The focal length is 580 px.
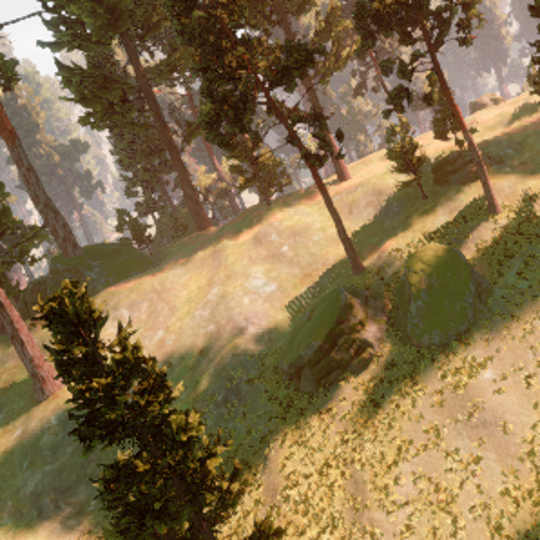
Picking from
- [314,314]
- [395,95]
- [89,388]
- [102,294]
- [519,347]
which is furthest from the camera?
[102,294]

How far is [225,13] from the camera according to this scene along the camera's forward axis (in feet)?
108

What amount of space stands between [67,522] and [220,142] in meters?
22.9

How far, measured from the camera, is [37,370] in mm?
42978

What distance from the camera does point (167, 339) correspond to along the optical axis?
44734 mm

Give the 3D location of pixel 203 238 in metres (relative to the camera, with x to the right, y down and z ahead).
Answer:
(-5.96, -3.43, 58.19)

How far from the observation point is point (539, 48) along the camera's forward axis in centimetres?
3047

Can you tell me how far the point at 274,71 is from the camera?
3293 cm

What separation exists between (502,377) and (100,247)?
43147 mm

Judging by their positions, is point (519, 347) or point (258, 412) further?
point (258, 412)

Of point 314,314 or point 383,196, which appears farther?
point 383,196

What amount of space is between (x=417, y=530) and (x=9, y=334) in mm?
29150

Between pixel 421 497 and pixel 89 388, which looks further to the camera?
pixel 421 497

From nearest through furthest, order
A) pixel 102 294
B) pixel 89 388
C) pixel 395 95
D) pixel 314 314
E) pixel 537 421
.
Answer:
1. pixel 89 388
2. pixel 537 421
3. pixel 395 95
4. pixel 314 314
5. pixel 102 294

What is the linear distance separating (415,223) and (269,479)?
61.9 ft

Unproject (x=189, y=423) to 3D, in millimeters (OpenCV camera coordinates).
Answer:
(-2788, 5589, 23853)

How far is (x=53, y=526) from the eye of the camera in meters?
36.8

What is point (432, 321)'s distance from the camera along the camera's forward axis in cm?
3148

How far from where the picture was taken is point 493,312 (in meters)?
30.4

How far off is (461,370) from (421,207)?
51.6ft

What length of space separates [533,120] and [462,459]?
31.6 meters

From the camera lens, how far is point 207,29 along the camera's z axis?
33610 mm

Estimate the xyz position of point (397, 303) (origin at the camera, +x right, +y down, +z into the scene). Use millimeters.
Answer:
(7751, 1880, 34309)
